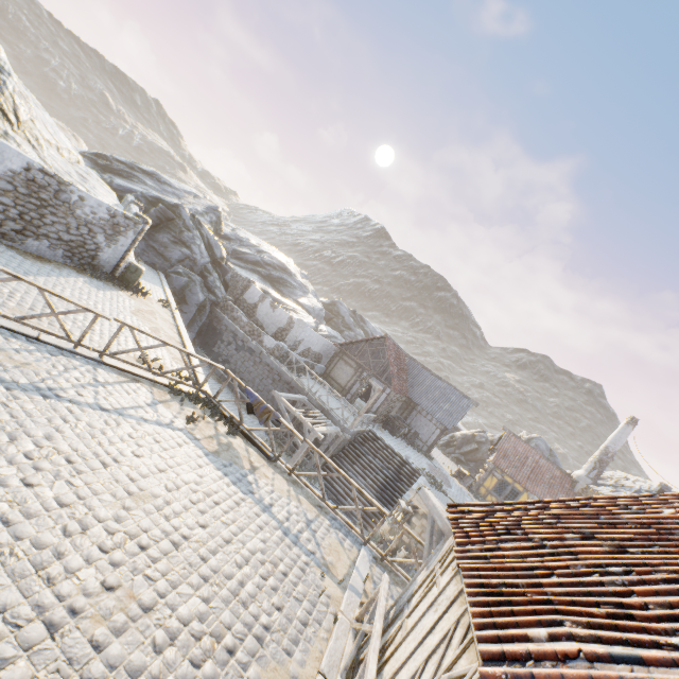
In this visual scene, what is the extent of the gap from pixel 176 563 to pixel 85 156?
35.5m

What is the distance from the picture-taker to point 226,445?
9.57 m

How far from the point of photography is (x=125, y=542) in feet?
17.1

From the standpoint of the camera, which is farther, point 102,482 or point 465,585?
point 102,482

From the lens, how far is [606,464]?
2573 cm

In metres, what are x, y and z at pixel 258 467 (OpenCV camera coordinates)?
(-2.30, 3.62, 9.62)

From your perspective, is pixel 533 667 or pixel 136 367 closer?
pixel 533 667

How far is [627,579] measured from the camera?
155 inches

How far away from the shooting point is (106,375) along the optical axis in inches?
345

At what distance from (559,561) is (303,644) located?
4.28m

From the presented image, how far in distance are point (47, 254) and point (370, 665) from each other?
16063mm

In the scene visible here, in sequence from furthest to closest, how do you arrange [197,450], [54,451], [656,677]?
[197,450] > [54,451] > [656,677]

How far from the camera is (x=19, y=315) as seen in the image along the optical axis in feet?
28.1

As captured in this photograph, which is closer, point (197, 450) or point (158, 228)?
point (197, 450)

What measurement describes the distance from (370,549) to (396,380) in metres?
16.4

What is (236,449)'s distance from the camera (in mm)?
9695

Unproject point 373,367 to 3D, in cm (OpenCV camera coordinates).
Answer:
(263, 215, 2594)

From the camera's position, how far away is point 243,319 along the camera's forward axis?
24.5 meters

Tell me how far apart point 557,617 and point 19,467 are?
737 centimetres

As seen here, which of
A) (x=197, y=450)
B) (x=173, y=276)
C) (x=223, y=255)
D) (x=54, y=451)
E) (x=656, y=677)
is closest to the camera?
(x=656, y=677)

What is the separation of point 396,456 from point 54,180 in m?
21.4

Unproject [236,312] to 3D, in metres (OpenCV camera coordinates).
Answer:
(-7.58, -1.98, 24.88)

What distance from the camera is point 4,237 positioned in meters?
11.5
